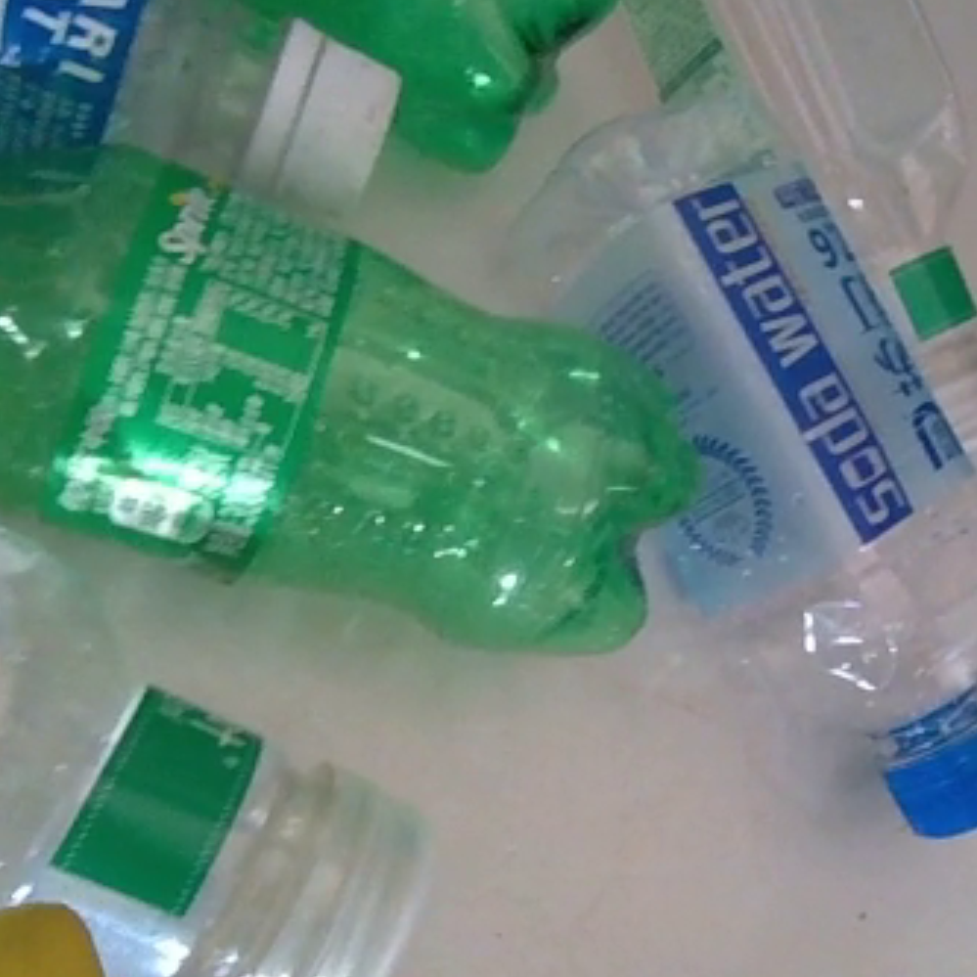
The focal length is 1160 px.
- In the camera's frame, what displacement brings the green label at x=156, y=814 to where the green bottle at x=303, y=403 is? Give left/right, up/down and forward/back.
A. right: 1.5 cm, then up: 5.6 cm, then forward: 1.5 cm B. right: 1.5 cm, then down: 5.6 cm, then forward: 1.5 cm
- A
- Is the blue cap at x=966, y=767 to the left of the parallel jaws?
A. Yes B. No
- B
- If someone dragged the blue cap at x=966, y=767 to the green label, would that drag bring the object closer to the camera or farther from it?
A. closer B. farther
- A
